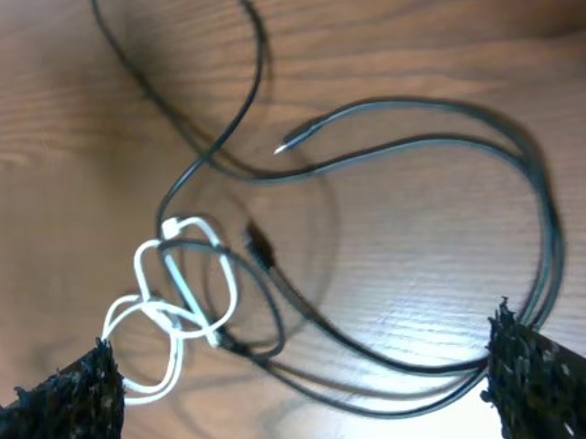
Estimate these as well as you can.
**Question:** Quick one: depth of the point at <544, 20>?
**Answer:** Roughly 21.0 cm from the viewpoint.

**Question:** Guess how far the point at <245, 225> is from the lens.
**Answer:** It's roughly 30.9 cm from the lens.

**Question:** How far off is the point at <491, 383> from whoever took this picture?
**Answer:** I'd say 9.5 cm.

**Question:** Between the point at <237, 123> and the point at <155, 244>, how far is it?
**Answer:** Looks like 12.9 cm.

**Question:** Need to know the nearer one: the point at <237, 123> or the point at <155, 244>.
**Answer:** Closer: the point at <237, 123>

